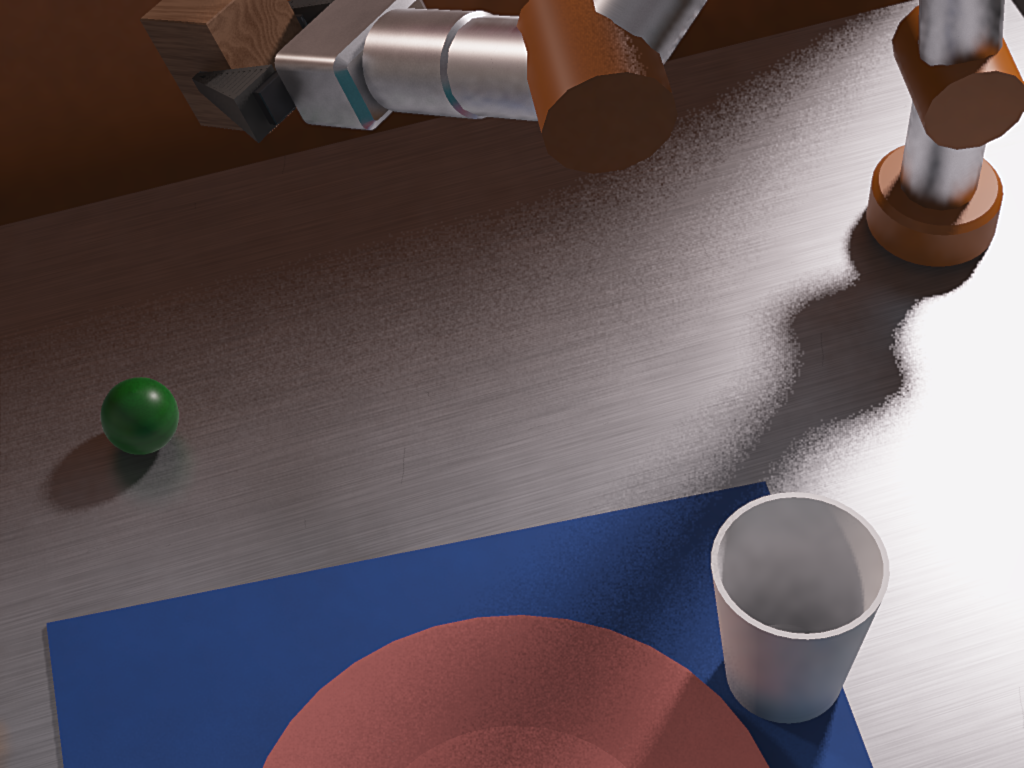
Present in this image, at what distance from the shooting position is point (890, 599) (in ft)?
3.938

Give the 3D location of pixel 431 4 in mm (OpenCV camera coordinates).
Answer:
(-50, -236, 1417)

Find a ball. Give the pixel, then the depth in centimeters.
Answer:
[139,415], 123.7 centimeters

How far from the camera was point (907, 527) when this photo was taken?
1229 mm

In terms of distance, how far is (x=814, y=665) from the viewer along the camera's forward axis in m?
1.093

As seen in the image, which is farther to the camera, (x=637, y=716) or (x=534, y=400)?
(x=534, y=400)

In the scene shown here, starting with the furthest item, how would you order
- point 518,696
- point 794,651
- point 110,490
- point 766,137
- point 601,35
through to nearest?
point 766,137 → point 110,490 → point 518,696 → point 794,651 → point 601,35

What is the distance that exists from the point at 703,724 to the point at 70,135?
55.7 centimetres

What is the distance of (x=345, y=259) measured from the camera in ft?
4.458

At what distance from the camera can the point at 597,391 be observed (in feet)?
4.239

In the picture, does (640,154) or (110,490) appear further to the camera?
(110,490)

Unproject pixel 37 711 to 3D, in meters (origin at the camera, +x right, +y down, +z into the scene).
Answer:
(-0.243, 0.168, 1.165)

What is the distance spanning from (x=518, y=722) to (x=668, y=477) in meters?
0.179

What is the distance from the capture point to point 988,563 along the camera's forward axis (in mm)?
1214

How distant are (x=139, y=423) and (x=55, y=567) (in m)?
0.089

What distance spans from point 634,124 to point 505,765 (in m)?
0.345

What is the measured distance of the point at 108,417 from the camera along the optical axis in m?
1.243

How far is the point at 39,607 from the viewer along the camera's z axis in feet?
3.954
